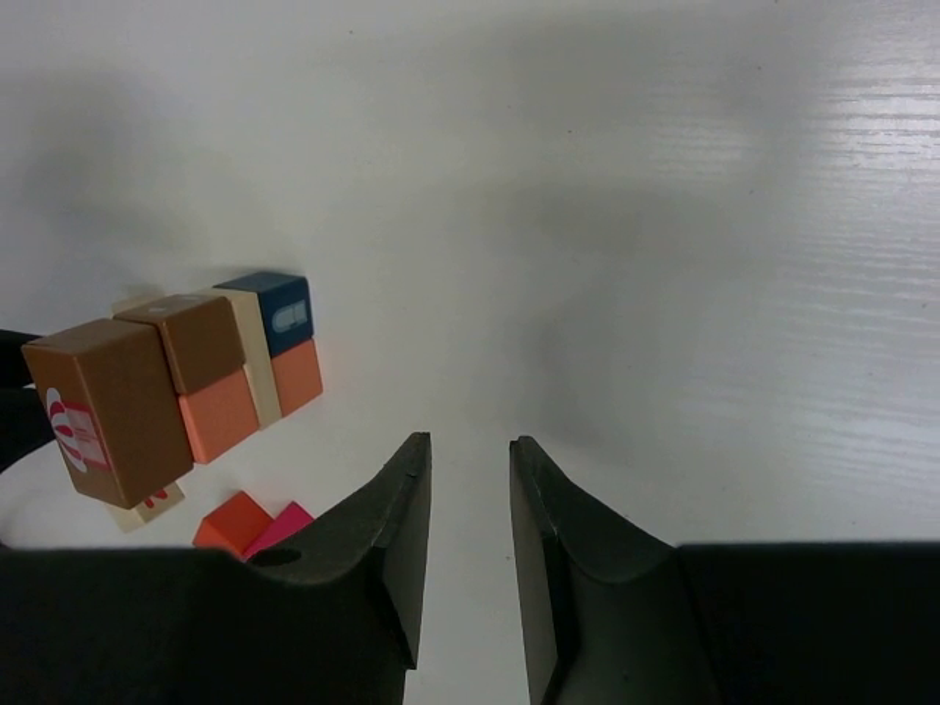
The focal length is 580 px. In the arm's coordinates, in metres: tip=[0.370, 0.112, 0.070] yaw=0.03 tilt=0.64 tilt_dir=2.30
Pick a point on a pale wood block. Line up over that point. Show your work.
Pale wood block: at (259, 373)
Where the gripper would land: (568, 340)
Gap right in the picture: about -0.122 m
Gap up in the picture: about -0.020 m
Picture right, in the arm's axes = (cos(yaw), sin(yaw)) = (cos(0.03), sin(0.03)) = (1.000, 0.030)
Picture up, in the arm's axes = (-sin(yaw), cos(yaw)) = (-0.030, 1.000)
Move = gap right * picture right + gap up * picture up = -0.122 * (1.000, 0.030) + (-0.020) * (-0.030, 1.000) = (-0.121, -0.024) m
Goal = tip + move = (0.370, 0.112) + (-0.121, -0.024) = (0.249, 0.088) m
Distance to move = sqrt((-0.121)^2 + (-0.024)^2) = 0.123 m
Lined up to begin with (within 0.02 m)? 0.123 >= 0.02, so no
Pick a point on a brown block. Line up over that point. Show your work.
Brown block: at (99, 373)
Where the gripper would land: (568, 340)
Gap right in the picture: about -0.125 m
Gap up in the picture: about 0.003 m
Picture right, in the arm's axes = (cos(yaw), sin(yaw)) = (cos(0.03), sin(0.03)) = (1.000, 0.030)
Picture up, in the arm's axes = (-sin(yaw), cos(yaw)) = (-0.030, 1.000)
Move = gap right * picture right + gap up * picture up = -0.125 * (1.000, 0.030) + 0.003 * (-0.030, 1.000) = (-0.125, -0.001) m
Goal = tip + move = (0.370, 0.112) + (-0.125, -0.001) = (0.245, 0.111) m
Distance to move = sqrt((-0.125)^2 + (-0.001)^2) = 0.125 m
Lined up to begin with (within 0.02 m)? 0.125 >= 0.02, so no
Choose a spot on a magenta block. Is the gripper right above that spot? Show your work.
Magenta block: at (295, 514)
Where the gripper would land: (568, 340)
Gap right in the picture: about -0.151 m
Gap up in the picture: about -0.126 m
Picture right, in the arm's axes = (cos(yaw), sin(yaw)) = (cos(0.03), sin(0.03)) = (1.000, 0.030)
Picture up, in the arm's axes = (-sin(yaw), cos(yaw)) = (-0.030, 1.000)
Move = gap right * picture right + gap up * picture up = -0.151 * (1.000, 0.030) + (-0.126) * (-0.030, 1.000) = (-0.147, -0.131) m
Goal = tip + move = (0.370, 0.112) + (-0.147, -0.131) = (0.223, -0.019) m
Distance to move = sqrt((-0.147)^2 + (-0.131)^2) = 0.197 m
Lined up (within 0.02 m)? 0.197 >= 0.02, so no
